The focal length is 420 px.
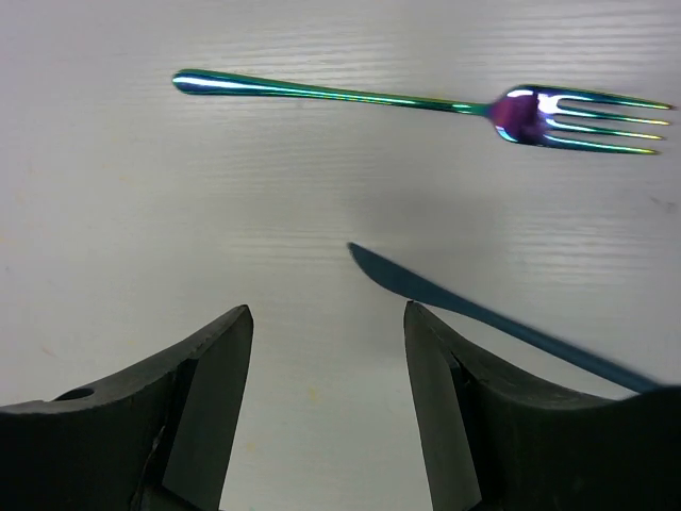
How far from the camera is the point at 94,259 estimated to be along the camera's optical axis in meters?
0.253

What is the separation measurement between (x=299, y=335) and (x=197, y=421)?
0.468 ft

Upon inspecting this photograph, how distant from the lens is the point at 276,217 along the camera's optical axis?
21.4 cm

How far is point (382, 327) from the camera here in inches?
8.68

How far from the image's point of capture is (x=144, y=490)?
0.070 meters

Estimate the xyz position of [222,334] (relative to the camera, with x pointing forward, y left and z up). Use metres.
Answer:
(0.113, 0.032, -0.021)

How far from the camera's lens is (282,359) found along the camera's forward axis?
24.4 cm

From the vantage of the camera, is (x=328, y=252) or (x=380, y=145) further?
(x=328, y=252)

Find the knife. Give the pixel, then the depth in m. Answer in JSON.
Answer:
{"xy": [479, 309], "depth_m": 0.204}

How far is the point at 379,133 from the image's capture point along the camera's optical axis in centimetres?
18.8

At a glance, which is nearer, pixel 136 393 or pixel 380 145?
pixel 136 393

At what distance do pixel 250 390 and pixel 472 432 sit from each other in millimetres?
207

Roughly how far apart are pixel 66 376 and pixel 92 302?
0.073 metres

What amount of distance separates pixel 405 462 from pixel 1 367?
301mm

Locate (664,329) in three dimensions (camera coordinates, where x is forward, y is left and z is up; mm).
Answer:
(185, -143, -32)

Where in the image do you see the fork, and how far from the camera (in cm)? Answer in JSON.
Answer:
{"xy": [426, 101], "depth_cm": 17.8}

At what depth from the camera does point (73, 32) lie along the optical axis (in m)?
0.206

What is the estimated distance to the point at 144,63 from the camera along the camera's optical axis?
203 millimetres

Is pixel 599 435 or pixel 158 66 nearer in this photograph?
pixel 599 435
